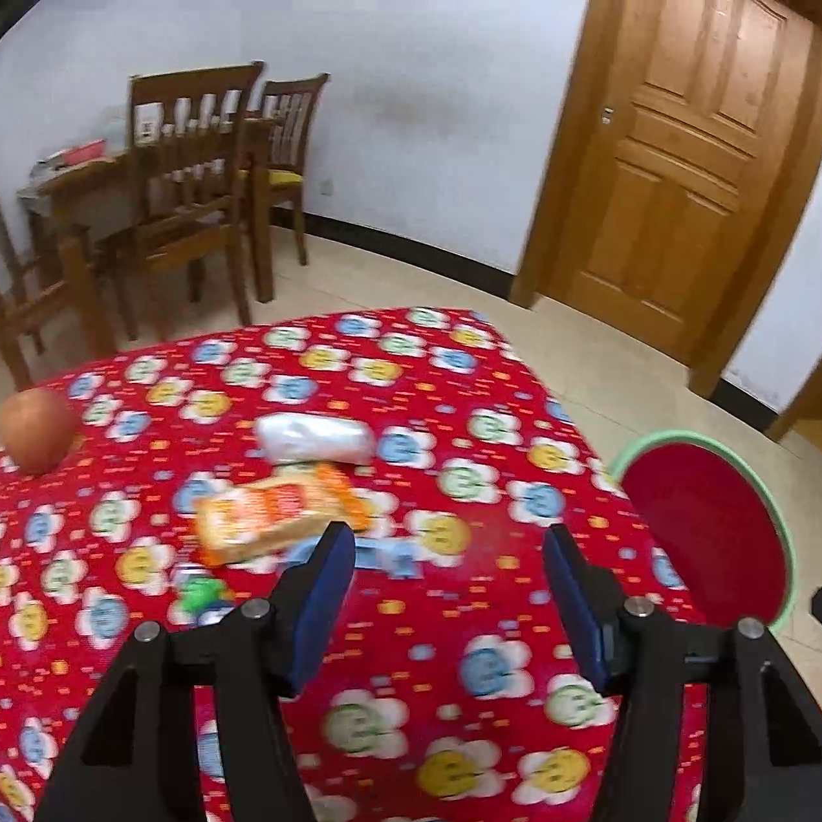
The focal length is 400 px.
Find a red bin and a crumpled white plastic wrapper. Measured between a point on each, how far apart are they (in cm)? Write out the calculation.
Red bin: pixel (713, 517), depth ≈ 40.7 cm
Crumpled white plastic wrapper: pixel (314, 441), depth ≈ 23.5 cm
Gap across the image ≈ 41.8 cm
Depth gap = 40.7 − 23.5 = 17.2 cm
Straight-line distance = √(gap across the image² + depth gap²) = √(41.8² + 17.2²) = 45.2 cm
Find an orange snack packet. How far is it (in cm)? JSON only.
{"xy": [276, 509], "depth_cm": 19.9}
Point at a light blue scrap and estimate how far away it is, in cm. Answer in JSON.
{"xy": [386, 558], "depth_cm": 20.1}
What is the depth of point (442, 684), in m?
0.168
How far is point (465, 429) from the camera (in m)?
0.298
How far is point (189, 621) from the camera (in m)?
0.160
